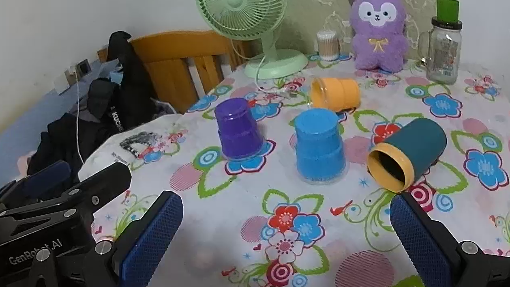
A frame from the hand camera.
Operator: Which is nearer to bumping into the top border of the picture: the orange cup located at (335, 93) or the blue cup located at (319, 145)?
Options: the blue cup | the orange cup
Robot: the orange cup
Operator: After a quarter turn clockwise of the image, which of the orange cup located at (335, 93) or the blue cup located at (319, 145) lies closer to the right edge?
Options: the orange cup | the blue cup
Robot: the orange cup
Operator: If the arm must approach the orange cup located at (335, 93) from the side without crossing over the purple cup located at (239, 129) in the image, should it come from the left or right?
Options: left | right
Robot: right
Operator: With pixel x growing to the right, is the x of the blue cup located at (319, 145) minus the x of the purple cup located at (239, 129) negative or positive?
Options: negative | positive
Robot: positive
